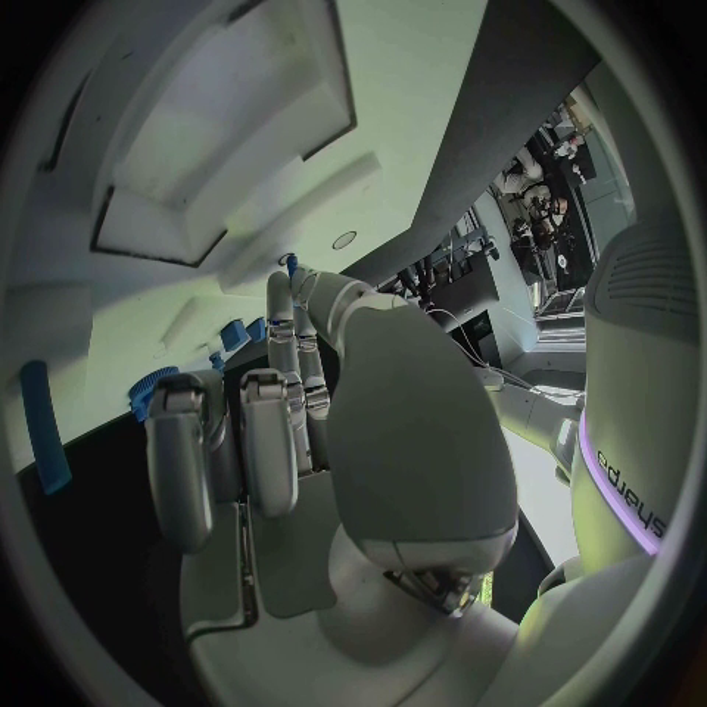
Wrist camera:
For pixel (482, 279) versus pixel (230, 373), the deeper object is pixel (482, 279).
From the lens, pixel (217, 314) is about thirteen centimetres away.
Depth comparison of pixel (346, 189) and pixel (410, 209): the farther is pixel (410, 209).
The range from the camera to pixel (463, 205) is twenty-six centimetres.
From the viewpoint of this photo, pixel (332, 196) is nine centimetres away.
